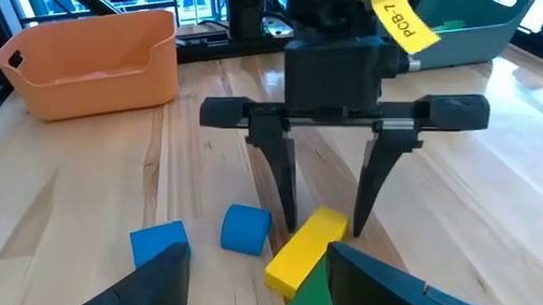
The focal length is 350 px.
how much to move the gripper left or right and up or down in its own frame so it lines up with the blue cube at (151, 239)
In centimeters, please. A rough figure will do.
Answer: To line the gripper up with the blue cube at (151, 239) in its own frame, it should move 6 centimeters to the left and 6 centimeters down.
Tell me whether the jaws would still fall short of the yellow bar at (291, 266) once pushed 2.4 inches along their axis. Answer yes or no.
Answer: Yes
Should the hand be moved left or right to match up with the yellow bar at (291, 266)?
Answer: Right, judging by the image.
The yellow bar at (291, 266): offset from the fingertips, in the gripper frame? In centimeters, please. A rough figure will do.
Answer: Move the gripper 3 centimeters to the right, 7 centimeters down and 10 centimeters forward.
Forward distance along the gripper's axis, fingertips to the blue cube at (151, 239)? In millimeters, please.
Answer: Estimated 124 millimeters.
